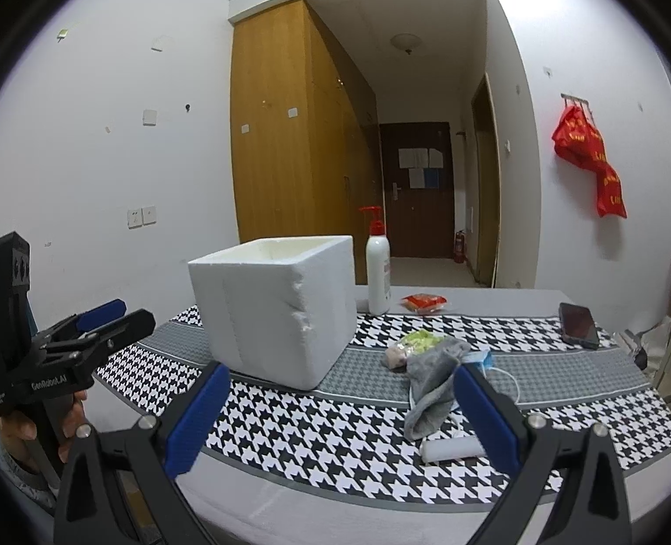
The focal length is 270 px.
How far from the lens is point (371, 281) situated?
1.590 feet

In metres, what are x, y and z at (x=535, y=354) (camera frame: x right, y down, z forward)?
(0.297, 0.118, 0.304)

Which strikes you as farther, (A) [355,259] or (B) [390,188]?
(B) [390,188]

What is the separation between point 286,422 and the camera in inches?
10.06

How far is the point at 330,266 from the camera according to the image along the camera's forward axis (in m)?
0.332

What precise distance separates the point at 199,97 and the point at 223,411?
175.5 centimetres

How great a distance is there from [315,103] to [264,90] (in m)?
0.359

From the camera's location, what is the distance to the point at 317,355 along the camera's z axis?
30.4cm

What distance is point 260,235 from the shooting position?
5.715 feet

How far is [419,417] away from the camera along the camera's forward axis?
0.225m

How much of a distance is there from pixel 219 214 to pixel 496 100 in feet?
7.122

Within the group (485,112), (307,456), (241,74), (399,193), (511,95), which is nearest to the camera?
(307,456)

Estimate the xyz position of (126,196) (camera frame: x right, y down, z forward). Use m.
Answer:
(-0.979, -0.373, 0.936)

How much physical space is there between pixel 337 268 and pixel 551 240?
1335 millimetres

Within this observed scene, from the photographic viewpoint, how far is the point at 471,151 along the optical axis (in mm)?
2679

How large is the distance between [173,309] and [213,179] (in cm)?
83.3

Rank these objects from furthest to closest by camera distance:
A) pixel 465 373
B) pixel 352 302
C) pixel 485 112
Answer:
pixel 485 112 → pixel 352 302 → pixel 465 373

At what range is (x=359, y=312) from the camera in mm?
519

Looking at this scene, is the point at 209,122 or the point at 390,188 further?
the point at 390,188

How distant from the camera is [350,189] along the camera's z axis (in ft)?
7.466

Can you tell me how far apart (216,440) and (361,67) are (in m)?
3.512

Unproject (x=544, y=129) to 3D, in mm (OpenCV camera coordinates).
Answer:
(1056, -757, 906)

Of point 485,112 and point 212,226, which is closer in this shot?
point 212,226
